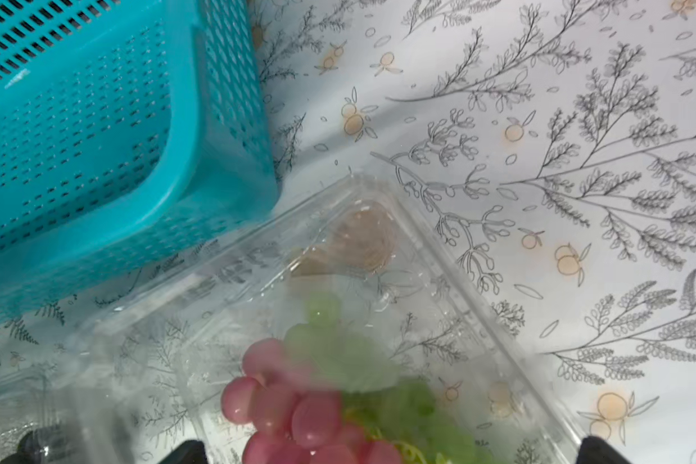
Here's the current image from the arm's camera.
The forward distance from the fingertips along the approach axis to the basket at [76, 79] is 27.9cm.
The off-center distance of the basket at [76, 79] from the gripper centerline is 26.6cm left.
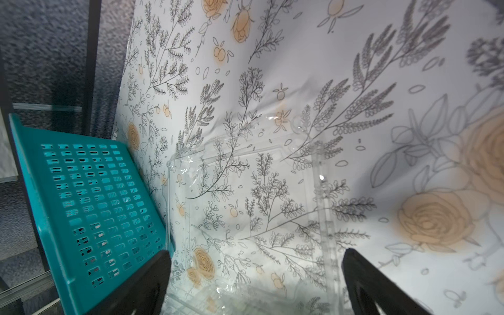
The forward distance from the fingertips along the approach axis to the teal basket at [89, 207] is 9.2cm.
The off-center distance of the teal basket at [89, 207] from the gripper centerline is 18.9cm left.
